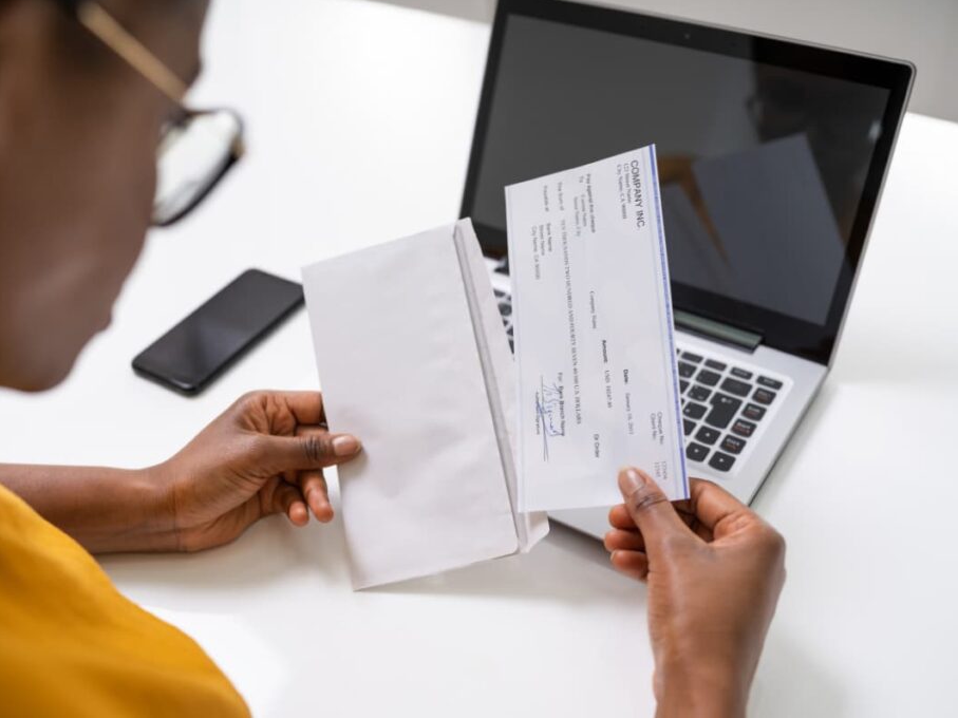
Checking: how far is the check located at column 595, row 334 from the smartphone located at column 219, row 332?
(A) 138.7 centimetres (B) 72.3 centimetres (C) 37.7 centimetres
C
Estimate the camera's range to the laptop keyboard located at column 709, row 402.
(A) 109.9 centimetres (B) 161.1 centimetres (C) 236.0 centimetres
A
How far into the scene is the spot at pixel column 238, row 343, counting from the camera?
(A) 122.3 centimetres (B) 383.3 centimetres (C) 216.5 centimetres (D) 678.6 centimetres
A
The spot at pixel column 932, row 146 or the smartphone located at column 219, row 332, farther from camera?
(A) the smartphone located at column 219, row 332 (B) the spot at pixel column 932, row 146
B
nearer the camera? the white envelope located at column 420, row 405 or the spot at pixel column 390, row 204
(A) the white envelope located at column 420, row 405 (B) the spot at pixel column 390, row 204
A
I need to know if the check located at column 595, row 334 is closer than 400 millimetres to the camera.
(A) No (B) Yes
A
